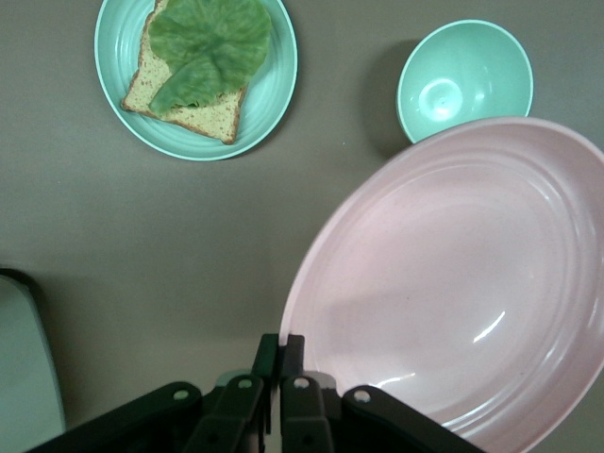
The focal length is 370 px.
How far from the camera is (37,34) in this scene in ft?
1.216

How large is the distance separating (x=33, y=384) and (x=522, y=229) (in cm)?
49.5

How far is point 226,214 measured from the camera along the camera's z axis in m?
0.421

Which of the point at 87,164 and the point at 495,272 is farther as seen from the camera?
the point at 87,164

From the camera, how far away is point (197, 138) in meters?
0.394

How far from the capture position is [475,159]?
156 millimetres

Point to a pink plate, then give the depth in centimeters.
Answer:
[462, 282], 18.5 centimeters

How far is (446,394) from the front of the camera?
206 mm

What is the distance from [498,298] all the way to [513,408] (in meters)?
0.069

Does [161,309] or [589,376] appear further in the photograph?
[161,309]

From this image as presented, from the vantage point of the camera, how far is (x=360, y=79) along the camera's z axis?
39.7 centimetres

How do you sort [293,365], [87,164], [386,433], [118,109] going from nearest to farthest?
[386,433] → [293,365] → [118,109] → [87,164]

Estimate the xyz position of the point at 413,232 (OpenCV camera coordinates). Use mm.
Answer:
(50, 1, 169)

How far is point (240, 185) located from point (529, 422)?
331 mm

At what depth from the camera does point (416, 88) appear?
38.7 cm

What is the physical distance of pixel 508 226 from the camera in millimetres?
178

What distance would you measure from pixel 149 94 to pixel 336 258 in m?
0.304

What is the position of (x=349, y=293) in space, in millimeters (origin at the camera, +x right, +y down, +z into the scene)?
(21, 29, 172)
